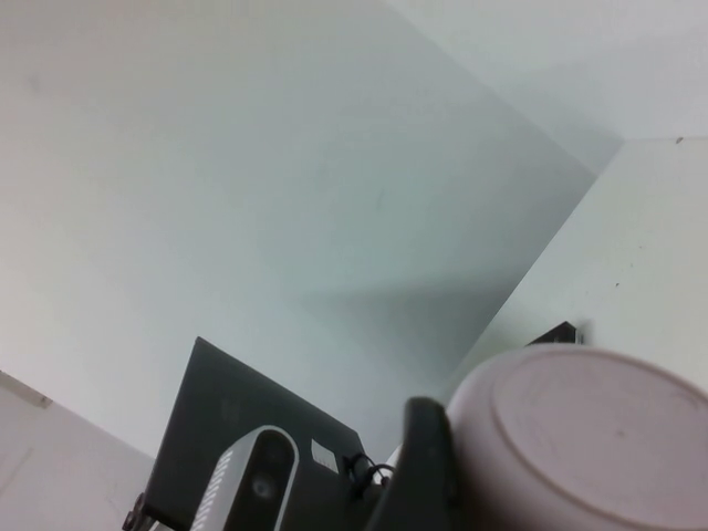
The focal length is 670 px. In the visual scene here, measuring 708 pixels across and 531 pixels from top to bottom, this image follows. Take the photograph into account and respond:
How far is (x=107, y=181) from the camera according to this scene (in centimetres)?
79.9

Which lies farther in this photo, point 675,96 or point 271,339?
point 271,339

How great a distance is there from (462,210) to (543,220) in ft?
0.342

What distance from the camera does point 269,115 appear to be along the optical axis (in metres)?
0.780

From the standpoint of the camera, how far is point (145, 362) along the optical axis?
0.899 metres

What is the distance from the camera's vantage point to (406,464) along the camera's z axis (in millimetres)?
89

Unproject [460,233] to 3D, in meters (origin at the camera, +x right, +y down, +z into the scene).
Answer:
(0.148, -0.051, 0.855)

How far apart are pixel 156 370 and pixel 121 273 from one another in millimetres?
145

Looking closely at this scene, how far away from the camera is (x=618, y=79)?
2.092 feet

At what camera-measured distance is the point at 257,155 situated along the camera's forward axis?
2.619 feet

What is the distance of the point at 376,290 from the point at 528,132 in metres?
0.272

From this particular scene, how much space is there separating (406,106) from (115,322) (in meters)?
0.461

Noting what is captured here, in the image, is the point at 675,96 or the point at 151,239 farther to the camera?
the point at 151,239

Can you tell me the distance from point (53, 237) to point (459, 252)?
19.92 inches

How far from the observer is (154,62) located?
0.748m

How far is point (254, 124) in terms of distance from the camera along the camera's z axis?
783 millimetres

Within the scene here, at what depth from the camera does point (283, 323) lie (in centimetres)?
88.9

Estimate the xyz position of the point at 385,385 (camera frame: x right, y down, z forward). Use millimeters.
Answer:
(57, 158, 938)

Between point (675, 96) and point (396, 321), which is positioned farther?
point (396, 321)

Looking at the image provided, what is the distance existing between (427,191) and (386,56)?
0.556 ft

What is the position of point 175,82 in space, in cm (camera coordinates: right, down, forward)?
(-19.1, -21.6, 75.8)
